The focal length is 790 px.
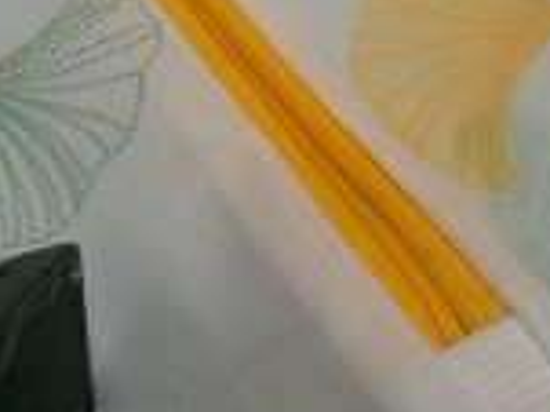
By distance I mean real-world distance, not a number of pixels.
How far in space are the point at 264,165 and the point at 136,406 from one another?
3.2 cm

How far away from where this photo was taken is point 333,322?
8.7 cm

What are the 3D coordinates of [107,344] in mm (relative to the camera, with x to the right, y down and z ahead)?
(-19, 16, 91)

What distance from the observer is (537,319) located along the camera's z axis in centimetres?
8.6

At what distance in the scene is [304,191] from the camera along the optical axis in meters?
0.10

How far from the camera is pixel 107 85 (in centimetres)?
10.5

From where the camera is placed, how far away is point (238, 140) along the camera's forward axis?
0.325 feet

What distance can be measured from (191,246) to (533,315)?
0.04 meters

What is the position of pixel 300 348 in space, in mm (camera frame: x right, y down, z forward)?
(3, 16, 87)

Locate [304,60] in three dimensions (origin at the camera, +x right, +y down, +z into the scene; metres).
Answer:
(0.004, -0.019, 0.106)

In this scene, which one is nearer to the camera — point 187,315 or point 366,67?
point 187,315

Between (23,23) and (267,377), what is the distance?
0.06 metres

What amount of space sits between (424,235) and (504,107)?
0.073 feet

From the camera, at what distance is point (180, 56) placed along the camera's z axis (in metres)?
0.11

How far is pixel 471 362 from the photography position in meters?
0.08

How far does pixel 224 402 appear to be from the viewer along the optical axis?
0.09 m

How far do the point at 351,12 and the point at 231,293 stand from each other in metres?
0.05

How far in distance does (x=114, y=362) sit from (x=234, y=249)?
0.02m

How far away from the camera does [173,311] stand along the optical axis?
0.09 m
